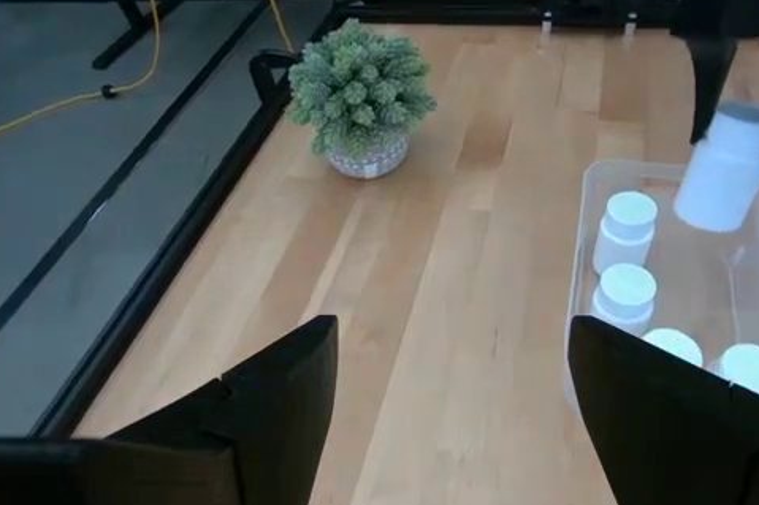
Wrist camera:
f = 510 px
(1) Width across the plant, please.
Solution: 13.9cm.
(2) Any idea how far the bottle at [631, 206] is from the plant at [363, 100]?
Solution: 25.9cm.
